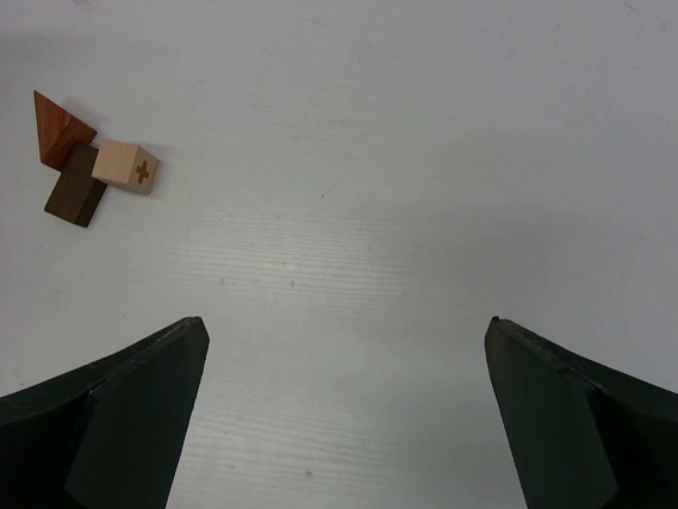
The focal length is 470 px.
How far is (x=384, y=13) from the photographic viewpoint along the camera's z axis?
36.3 centimetres

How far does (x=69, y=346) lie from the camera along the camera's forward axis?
34.8 cm

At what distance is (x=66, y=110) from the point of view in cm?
37.8

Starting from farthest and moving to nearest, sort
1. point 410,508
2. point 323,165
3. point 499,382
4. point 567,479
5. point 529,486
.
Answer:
point 323,165 > point 410,508 > point 499,382 > point 529,486 > point 567,479

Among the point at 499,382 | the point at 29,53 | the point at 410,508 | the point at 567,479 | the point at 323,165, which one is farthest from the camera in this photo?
the point at 29,53

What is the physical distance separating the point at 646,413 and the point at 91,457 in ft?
0.309

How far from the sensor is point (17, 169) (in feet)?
1.230

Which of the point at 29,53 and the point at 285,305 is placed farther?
the point at 29,53

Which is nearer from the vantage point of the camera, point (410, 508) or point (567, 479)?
point (567, 479)

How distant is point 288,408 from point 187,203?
169mm

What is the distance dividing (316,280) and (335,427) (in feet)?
0.335

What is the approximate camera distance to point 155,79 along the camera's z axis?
0.374m

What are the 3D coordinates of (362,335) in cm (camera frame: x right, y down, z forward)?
(1.7, 5.7, 32.7)

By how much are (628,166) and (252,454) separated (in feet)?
1.088

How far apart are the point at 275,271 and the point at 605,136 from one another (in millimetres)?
255

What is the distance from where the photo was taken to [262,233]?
0.346m

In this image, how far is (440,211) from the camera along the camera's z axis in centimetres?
33.5

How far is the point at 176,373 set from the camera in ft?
0.410

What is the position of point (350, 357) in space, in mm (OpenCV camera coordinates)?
(8, 71, 326)

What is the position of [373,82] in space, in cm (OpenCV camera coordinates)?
(2.6, -12.9, 35.5)

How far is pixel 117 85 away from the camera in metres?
0.377

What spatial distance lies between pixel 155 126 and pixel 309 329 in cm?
19.9

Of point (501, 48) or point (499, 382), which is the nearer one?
point (499, 382)
